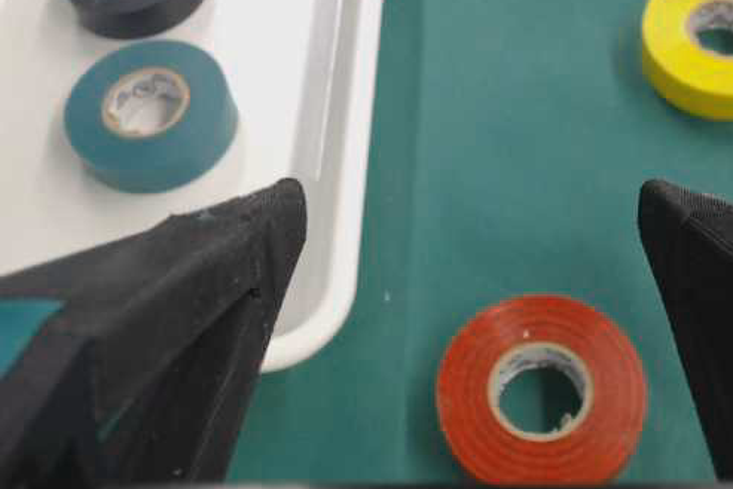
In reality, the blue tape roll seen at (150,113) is 69 mm wide.
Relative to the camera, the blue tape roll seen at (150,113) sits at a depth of 430 mm.
